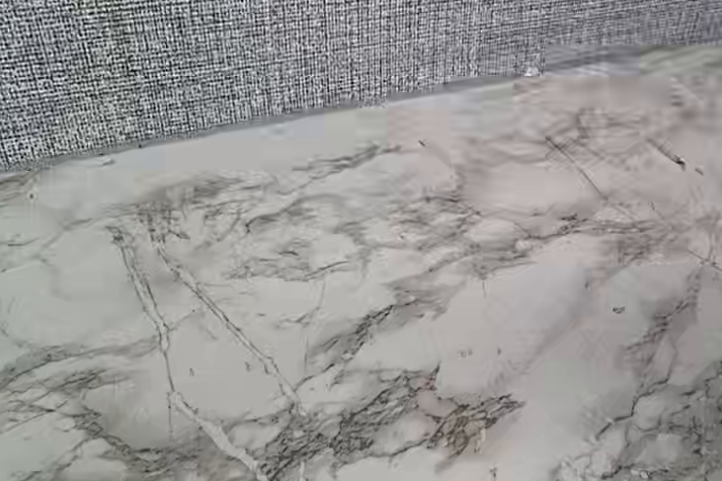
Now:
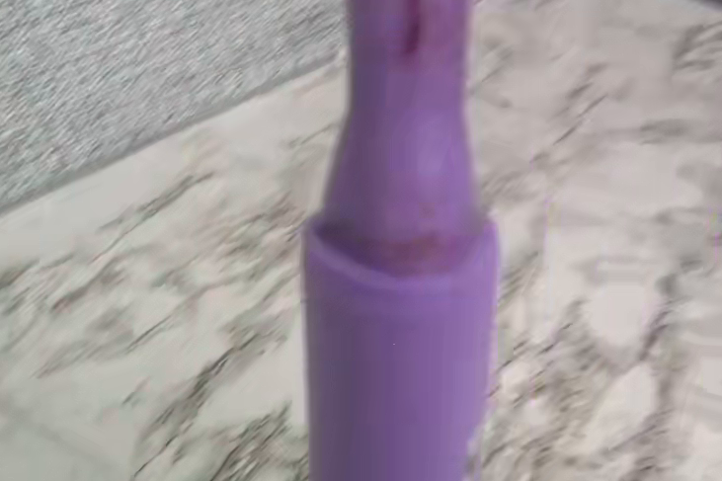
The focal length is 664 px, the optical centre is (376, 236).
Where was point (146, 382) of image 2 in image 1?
[317, 310]
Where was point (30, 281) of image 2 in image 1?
[231, 196]
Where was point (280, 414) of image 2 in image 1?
[430, 373]
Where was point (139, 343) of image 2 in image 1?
[316, 275]
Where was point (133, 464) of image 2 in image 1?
[299, 374]
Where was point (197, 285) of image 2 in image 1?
[371, 241]
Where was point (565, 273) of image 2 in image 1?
[716, 331]
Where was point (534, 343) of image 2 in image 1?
[676, 385]
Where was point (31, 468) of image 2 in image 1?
[213, 351]
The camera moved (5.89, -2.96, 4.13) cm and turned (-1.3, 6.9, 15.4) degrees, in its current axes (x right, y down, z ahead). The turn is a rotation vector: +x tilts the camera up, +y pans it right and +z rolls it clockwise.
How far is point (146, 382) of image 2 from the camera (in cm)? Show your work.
Same point in image 1: (317, 310)
Lens distortion: small, but non-square pixels can throw off triangulation
Depth ≈ 39.9 cm
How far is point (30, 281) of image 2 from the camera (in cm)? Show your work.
Same point in image 1: (231, 196)
Lens distortion: small
Corrected for the turn = (231, 196) rotated by (1.3, -6.9, -15.4) degrees = (138, 232)
Parallax in x = 138 − 30 = 108 px
Pixels from centre = 138 − 376 = -238 px
Depth = (focal length × move right − pixels from centre × move ahead) / parallax = (664 × 5.89 − (-238) × 4.13) / 108 = (3910.96 − (-982.94)) / 108 = 4893.9 / 108 = 45.3 cm
